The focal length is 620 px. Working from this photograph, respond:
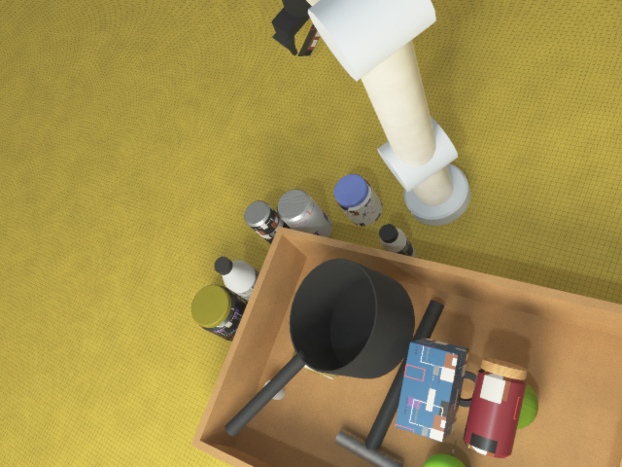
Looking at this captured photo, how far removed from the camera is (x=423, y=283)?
3.501 ft

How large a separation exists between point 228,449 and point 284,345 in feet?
0.68

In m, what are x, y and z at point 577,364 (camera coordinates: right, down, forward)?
(0.396, 0.195, 0.949)

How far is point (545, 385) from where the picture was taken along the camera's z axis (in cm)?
95.4

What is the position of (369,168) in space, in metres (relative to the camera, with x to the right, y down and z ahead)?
(0.115, -0.127, 1.227)

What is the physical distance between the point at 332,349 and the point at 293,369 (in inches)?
3.94

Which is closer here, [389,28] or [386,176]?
[389,28]

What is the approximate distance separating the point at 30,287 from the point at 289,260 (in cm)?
72.6

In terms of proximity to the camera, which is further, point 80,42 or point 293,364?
point 80,42

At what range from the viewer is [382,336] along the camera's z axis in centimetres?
87.0

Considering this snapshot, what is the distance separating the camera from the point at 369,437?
39.26 inches

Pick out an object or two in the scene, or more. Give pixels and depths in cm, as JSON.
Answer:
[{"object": "card", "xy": [309, 42], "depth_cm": 125.0}, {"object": "box", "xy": [431, 388], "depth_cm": 85.2}, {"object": "can", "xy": [303, 213], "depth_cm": 110.0}]

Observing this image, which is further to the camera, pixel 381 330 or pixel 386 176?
pixel 386 176

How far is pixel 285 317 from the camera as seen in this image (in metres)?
1.17

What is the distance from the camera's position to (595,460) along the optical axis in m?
0.89

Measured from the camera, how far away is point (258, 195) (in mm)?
1308

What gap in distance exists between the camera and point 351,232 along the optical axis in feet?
3.90

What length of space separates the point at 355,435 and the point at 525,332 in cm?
31.7
